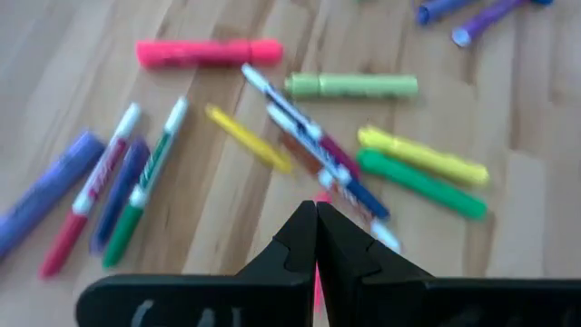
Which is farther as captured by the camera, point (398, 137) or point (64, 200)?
point (398, 137)

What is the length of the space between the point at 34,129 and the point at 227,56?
159 mm

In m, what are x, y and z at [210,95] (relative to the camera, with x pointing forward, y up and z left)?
(0.253, 0.061, 0.071)

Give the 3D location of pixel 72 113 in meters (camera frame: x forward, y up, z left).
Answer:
(0.231, 0.042, 0.175)

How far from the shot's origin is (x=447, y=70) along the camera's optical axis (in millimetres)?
302

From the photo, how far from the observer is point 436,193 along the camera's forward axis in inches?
9.97

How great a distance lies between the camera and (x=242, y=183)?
240 millimetres

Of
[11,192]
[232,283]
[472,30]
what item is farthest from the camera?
[472,30]

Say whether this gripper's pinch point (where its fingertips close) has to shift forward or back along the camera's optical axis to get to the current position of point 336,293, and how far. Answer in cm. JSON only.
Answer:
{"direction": "back", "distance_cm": 3.3}

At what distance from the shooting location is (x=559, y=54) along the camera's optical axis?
1.098 ft

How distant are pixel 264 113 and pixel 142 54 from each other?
0.359 feet

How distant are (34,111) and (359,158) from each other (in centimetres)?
26.2

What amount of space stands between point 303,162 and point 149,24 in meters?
0.18

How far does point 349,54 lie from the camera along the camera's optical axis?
0.29 meters

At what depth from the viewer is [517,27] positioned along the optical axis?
33.3 cm

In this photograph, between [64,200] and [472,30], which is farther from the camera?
[472,30]

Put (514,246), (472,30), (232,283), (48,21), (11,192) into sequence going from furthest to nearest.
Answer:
1. (472,30)
2. (514,246)
3. (48,21)
4. (11,192)
5. (232,283)

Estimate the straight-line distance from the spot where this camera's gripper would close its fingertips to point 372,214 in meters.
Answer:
0.15

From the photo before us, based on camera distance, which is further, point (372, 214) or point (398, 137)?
point (398, 137)

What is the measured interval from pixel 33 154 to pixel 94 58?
3.55 inches

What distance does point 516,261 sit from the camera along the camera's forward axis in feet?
0.87

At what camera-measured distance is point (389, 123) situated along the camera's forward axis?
27.6 cm

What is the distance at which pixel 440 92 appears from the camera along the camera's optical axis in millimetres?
295

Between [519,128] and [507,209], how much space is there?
89 millimetres

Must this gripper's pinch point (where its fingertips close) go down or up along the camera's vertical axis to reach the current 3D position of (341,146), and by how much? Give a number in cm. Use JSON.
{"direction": "up", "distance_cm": 3.7}

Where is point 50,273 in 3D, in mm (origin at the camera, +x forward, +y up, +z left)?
(199, -73, 165)

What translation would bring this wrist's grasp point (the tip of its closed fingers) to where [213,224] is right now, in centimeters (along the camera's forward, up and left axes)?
(12.0, -2.6, 7.2)
